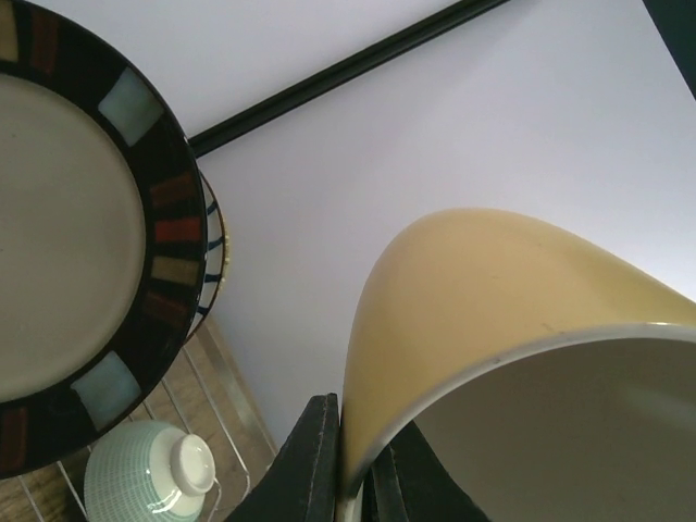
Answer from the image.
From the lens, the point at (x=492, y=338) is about 7 cm away.
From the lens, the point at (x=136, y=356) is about 20 cm away.
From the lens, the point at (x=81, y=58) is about 20 cm away.
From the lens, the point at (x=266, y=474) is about 6 cm away.
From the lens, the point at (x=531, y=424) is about 13 cm away.
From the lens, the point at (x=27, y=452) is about 19 cm away.
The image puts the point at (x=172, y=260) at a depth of 20 cm.
